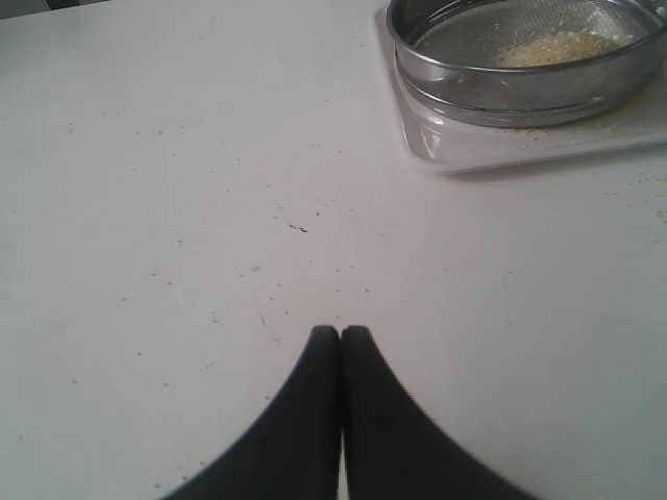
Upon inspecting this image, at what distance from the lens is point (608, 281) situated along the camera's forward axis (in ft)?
0.865

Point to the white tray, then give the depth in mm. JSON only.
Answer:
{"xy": [490, 146], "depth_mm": 348}

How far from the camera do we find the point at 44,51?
1.898 ft

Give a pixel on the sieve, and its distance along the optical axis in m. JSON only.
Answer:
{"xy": [526, 78], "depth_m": 0.317}

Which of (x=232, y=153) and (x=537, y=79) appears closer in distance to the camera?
(x=537, y=79)

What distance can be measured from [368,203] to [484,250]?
0.261 feet

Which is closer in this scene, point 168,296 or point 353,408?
point 353,408

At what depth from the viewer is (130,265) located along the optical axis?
0.322m

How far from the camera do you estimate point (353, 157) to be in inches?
14.45

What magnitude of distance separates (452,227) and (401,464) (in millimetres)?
249

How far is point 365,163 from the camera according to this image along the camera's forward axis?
1.186ft

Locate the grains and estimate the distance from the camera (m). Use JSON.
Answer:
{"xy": [551, 47], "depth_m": 0.406}

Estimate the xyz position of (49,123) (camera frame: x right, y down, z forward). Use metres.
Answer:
(-0.253, -0.093, 0.464)

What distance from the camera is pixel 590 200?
30.6 centimetres

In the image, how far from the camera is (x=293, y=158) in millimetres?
376

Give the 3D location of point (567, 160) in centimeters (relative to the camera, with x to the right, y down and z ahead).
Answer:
(15.1, -4.2, 33.1)

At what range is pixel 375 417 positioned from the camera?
0.259 ft

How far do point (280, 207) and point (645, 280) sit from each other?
0.211m

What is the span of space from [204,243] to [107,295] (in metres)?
0.063

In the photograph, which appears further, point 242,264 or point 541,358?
point 242,264
